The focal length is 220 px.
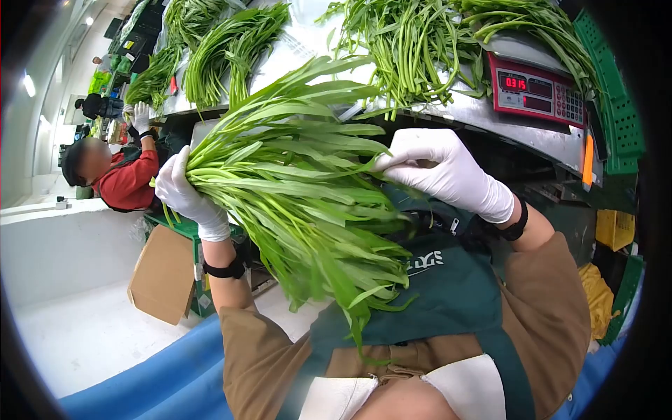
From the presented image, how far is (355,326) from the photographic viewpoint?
0.180m

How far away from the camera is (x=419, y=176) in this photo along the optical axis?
192 mm

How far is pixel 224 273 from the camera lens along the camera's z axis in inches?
13.06

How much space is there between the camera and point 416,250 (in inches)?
13.52

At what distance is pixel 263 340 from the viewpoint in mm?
261

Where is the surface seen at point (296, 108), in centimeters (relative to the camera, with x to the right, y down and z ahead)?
(-2.5, -8.8, 17.7)

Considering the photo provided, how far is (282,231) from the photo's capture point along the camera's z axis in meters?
0.195

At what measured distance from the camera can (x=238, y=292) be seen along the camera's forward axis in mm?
350

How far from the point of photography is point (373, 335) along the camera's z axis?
21.9 cm

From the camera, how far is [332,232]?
20.0 centimetres

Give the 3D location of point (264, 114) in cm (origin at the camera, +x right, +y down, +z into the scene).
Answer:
(-5.3, -8.2, 17.2)
